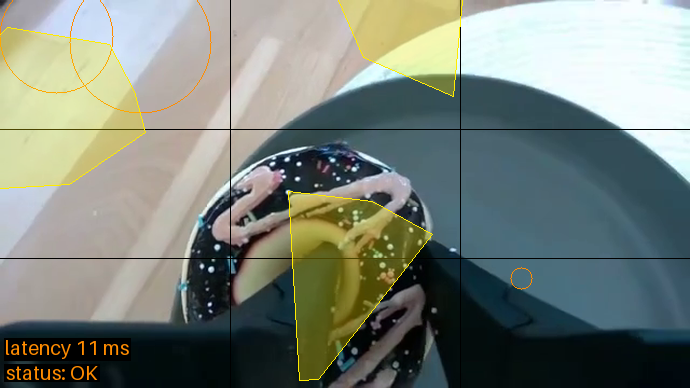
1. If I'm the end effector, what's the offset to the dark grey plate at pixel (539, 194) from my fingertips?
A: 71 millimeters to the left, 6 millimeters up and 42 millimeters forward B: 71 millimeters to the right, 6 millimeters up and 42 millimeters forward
B: 71 millimeters to the right, 6 millimeters up and 42 millimeters forward
